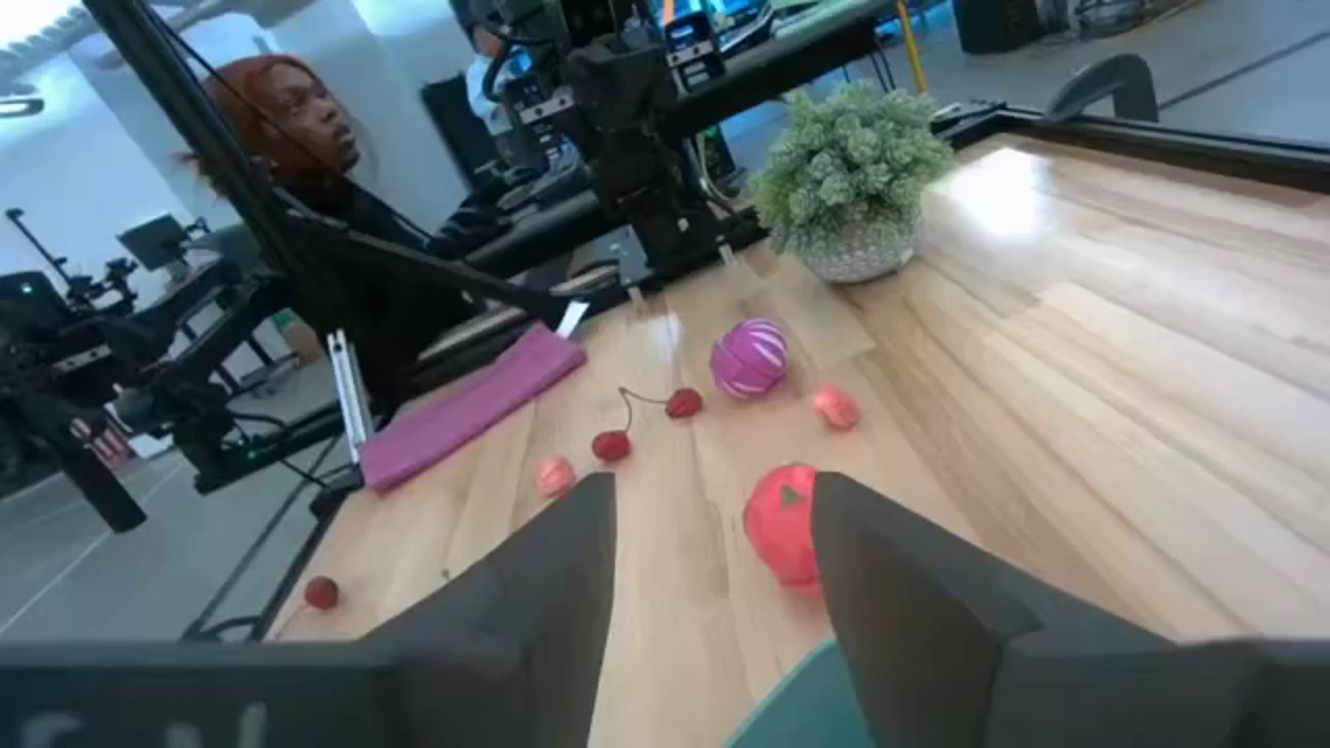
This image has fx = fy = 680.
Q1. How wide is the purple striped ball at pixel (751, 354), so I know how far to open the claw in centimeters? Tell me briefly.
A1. About 5.5cm across.

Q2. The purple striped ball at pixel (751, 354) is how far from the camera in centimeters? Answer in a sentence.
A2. It's roughly 44.1cm from the lens.

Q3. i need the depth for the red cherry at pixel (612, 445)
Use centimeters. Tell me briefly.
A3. 46.4cm or so.

